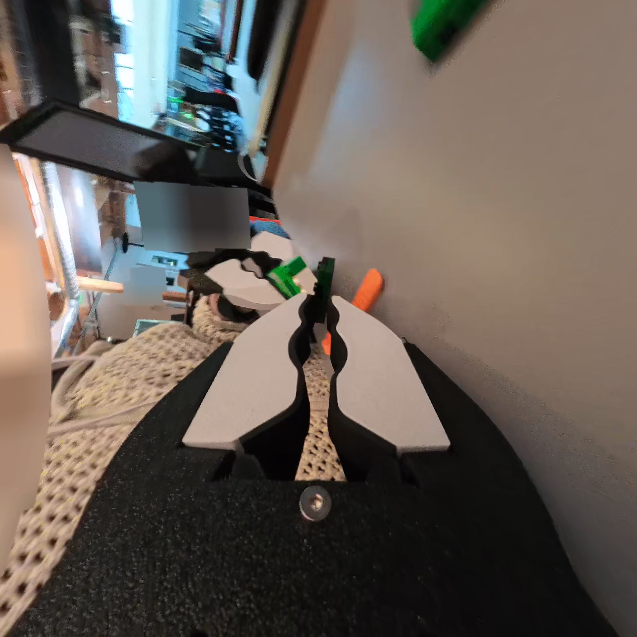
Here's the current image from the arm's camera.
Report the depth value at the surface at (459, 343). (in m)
0.121
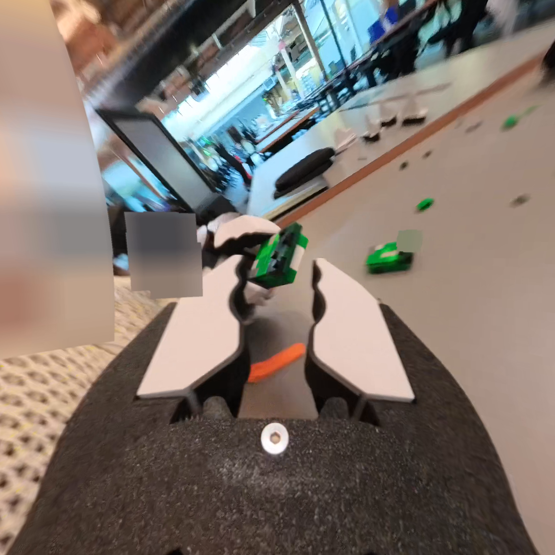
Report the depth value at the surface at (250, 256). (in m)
0.221
